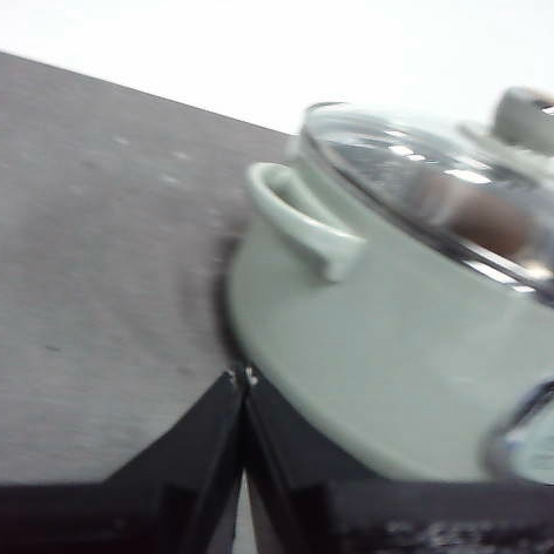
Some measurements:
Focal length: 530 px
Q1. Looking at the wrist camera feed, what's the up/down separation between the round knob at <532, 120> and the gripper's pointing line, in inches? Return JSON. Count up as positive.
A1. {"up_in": 1.9}

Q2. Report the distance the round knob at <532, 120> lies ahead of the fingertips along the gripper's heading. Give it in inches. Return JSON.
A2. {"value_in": 6.6}

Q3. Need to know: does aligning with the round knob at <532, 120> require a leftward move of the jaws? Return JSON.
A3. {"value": false}

